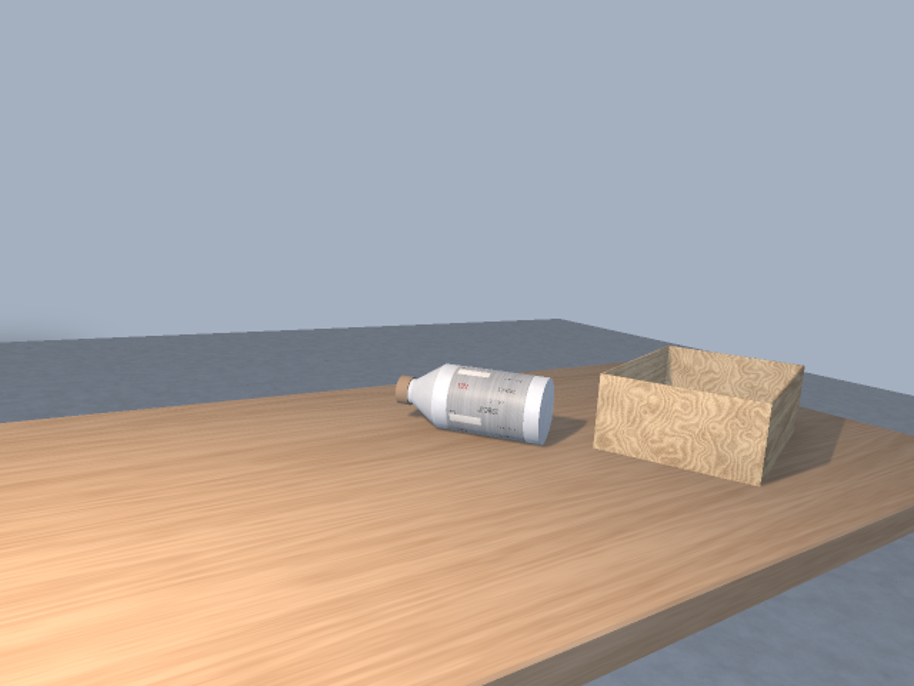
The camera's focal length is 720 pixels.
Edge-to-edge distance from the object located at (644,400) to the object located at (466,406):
47 mm
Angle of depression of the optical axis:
10 degrees
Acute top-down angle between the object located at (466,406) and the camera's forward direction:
71 degrees
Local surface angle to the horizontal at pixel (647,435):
90 degrees
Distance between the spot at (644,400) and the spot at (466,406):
171 mm
